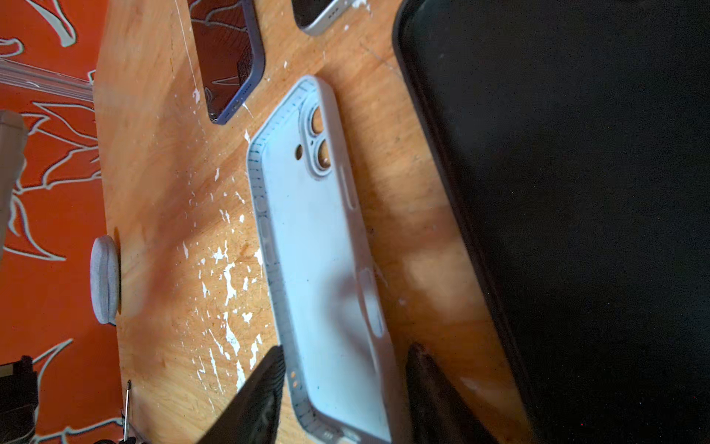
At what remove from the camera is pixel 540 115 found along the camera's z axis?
0.067 m

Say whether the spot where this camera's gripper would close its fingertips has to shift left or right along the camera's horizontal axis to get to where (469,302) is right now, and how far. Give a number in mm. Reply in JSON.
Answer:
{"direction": "right", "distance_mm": 42}

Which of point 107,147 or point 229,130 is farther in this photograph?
point 107,147

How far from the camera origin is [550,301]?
0.221 ft

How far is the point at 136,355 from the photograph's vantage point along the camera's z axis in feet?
1.398

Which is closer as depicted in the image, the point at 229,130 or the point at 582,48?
the point at 582,48

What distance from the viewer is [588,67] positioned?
0.061 m

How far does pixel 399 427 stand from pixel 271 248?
10.1cm

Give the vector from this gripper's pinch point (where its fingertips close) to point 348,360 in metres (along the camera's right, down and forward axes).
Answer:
(0.002, 0.010, 0.017)

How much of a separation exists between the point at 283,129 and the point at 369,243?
78 mm

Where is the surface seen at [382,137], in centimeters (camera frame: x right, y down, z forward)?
(1.5, -3.0, 10.3)

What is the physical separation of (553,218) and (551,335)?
0.098ft

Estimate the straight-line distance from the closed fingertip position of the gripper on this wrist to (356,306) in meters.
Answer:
0.019

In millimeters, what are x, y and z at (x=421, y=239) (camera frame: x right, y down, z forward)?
(28, 9, 94)

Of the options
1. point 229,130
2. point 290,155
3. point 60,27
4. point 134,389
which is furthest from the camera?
point 60,27

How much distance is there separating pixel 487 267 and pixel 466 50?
0.209 feet

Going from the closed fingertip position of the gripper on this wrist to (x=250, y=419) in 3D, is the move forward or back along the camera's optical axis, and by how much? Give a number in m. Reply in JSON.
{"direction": "back", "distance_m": 0.032}

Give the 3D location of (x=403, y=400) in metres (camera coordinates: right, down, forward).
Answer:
(0.021, 0.065, 0.093)

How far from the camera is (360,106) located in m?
0.110

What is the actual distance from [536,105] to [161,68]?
1.195ft

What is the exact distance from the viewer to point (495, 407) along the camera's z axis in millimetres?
80

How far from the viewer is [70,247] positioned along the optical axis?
0.563 meters

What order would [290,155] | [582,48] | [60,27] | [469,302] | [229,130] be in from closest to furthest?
[582,48], [469,302], [290,155], [229,130], [60,27]

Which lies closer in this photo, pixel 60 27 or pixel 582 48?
pixel 582 48

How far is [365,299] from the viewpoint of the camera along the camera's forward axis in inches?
3.83

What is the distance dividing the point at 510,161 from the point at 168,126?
0.326 metres

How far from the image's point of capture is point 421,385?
78mm
